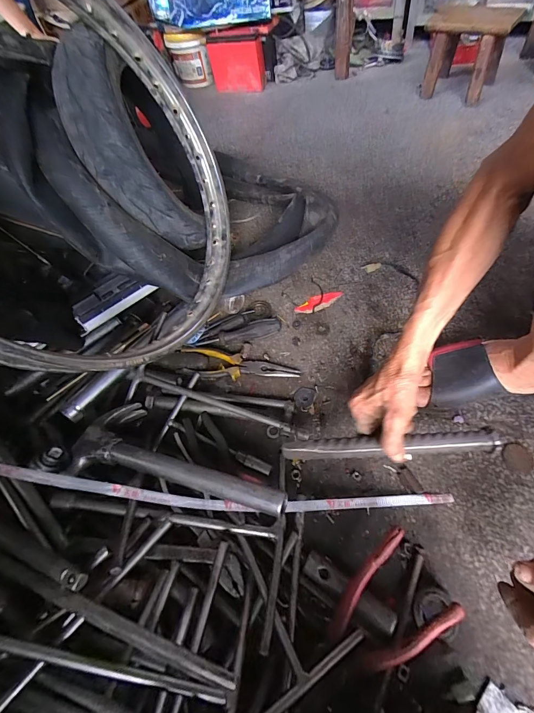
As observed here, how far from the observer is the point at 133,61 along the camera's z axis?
456mm

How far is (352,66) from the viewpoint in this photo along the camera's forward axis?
1.24 meters

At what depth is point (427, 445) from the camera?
37.1 centimetres

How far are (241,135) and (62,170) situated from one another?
74.6 cm

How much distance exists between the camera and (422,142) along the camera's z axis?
87.1cm

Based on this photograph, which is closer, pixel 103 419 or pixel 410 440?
pixel 410 440

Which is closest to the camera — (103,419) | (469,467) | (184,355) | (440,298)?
(440,298)

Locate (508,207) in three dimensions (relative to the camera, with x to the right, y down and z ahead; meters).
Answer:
(0.236, -0.147, 0.289)

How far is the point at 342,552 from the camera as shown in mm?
405

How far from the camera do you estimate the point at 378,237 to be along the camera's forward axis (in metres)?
0.67

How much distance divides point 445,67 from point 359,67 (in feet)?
1.19

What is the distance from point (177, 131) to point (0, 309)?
40.2 cm

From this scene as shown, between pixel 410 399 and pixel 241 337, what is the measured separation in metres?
0.30

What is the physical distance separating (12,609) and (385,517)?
0.38m

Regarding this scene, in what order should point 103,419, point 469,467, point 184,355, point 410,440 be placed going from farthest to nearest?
point 184,355 → point 103,419 → point 469,467 → point 410,440

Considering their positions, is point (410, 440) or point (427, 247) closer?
point (410, 440)

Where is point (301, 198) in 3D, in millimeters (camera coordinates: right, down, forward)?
(75, -337, 649)

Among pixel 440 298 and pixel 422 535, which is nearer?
pixel 440 298

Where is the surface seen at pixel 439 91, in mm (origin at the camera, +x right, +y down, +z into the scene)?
(619, -950, 1024)

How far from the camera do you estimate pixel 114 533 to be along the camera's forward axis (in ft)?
1.37

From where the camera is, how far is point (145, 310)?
0.60 meters

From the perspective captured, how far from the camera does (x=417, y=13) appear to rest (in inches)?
47.23

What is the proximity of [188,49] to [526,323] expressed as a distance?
1.53 m
